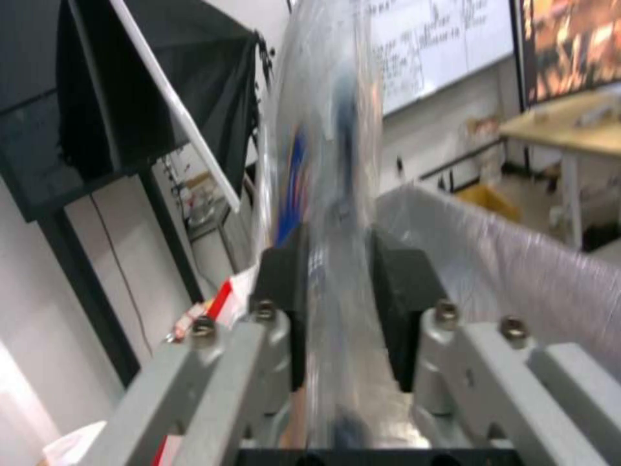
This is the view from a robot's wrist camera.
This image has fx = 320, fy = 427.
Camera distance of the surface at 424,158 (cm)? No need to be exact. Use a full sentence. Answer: The surface at 424,158 appears at a camera distance of 280 centimetres.
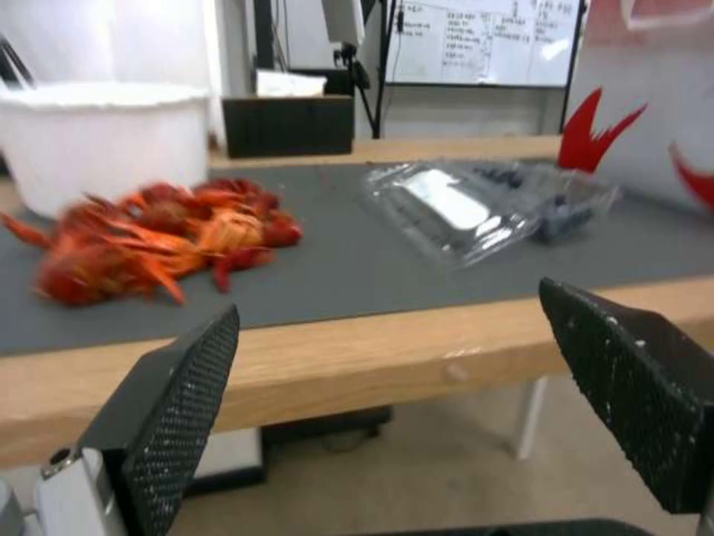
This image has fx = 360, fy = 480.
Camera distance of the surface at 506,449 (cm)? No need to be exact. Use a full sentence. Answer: The surface at 506,449 appears at a camera distance of 118 centimetres.
